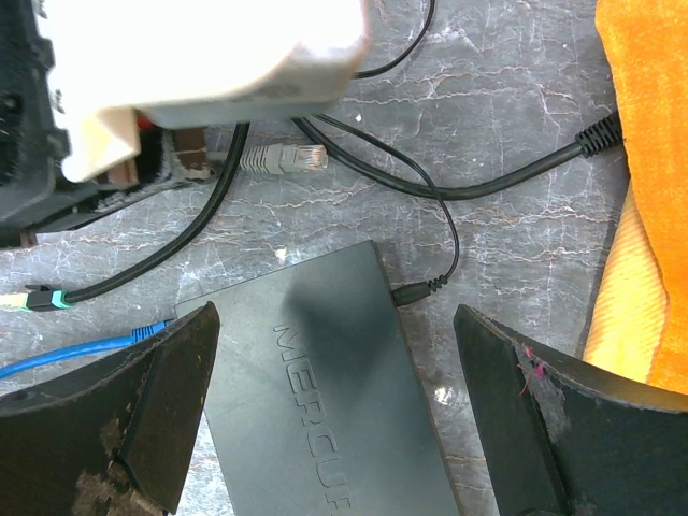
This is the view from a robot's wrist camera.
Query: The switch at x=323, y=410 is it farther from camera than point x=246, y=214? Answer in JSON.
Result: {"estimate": false}
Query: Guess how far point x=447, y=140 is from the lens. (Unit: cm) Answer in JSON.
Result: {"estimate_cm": 20.5}
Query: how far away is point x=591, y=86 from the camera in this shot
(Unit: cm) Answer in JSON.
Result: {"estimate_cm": 19.5}
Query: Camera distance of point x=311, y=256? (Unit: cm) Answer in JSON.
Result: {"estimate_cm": 21.4}
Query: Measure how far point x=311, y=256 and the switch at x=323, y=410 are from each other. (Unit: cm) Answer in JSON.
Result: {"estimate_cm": 7.4}
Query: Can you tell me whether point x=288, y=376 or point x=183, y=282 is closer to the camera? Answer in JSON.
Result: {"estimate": "point x=288, y=376"}
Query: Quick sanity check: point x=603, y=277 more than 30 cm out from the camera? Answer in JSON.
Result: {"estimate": false}
